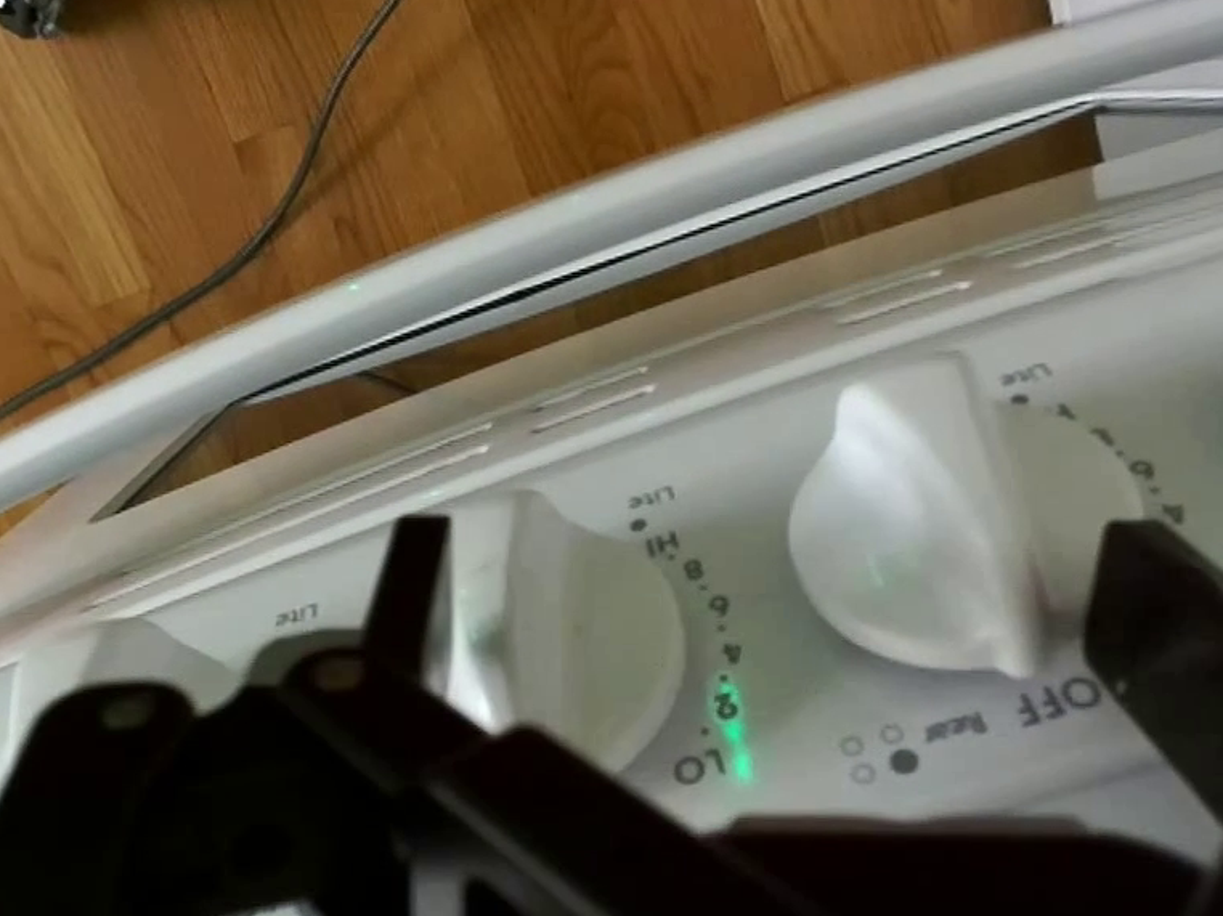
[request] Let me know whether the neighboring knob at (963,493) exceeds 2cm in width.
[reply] Yes
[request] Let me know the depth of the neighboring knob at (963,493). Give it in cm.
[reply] Looks like 16.2cm.
